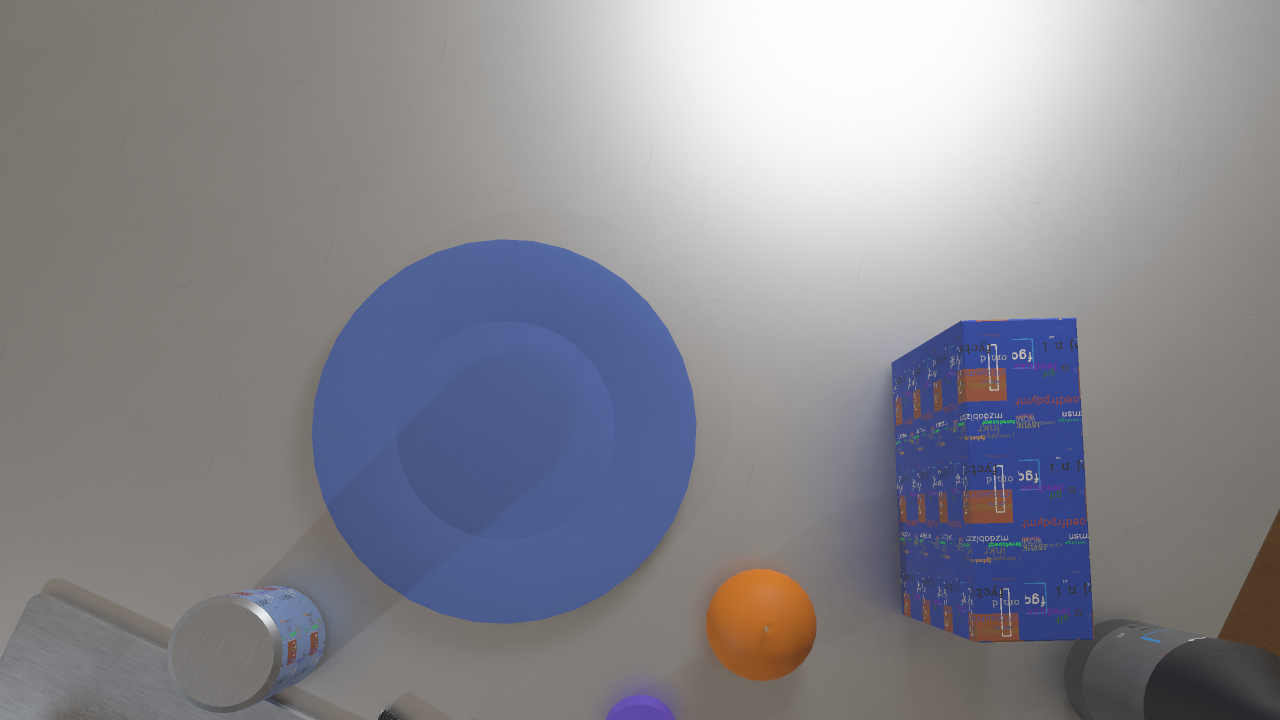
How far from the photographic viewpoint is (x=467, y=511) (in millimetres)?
954

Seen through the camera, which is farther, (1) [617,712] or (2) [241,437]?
(2) [241,437]

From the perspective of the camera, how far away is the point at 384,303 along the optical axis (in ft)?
3.145

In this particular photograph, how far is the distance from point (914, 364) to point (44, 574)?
1.888ft

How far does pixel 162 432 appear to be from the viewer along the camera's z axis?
964mm

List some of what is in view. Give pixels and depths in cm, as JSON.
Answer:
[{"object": "plate", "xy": [504, 431], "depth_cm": 96.0}, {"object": "can", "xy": [244, 647], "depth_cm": 82.9}]

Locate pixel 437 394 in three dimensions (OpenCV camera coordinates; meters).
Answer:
(-0.133, 0.023, 0.962)

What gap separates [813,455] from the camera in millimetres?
962

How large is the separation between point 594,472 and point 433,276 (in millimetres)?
167

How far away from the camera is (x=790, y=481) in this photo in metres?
0.960

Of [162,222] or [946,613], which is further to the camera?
[162,222]

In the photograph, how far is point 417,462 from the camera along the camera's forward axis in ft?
3.141

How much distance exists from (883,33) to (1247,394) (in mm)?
341

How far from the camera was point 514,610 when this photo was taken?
93.7cm

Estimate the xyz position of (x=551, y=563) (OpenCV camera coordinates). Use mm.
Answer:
(-57, 131, 944)

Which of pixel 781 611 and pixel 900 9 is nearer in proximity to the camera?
pixel 781 611

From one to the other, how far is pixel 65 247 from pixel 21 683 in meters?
0.285

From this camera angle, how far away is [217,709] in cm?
82.7
